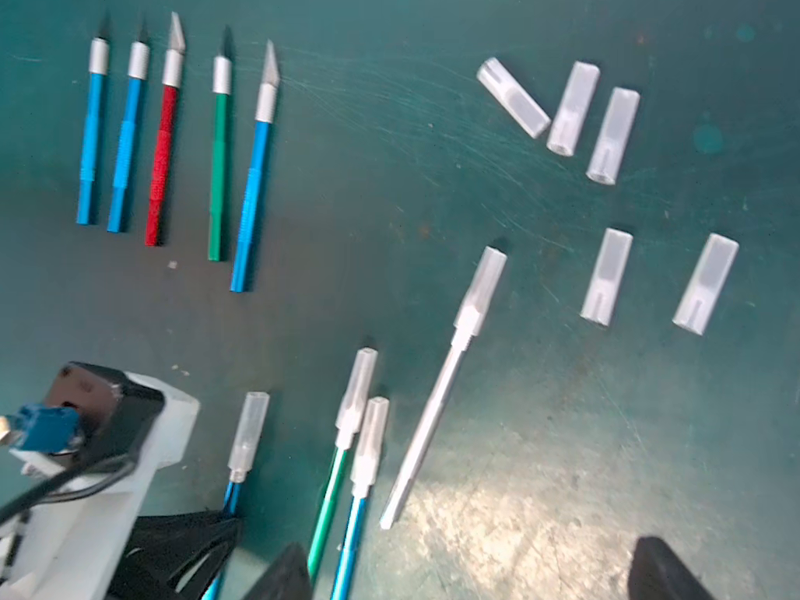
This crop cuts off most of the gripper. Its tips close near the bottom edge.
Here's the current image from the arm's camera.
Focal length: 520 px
The photo places the translucent whitish plastic cap at (254, 409) at a depth of 294mm.
To line up with the translucent whitish plastic cap at (254, 409), the gripper must shift left.
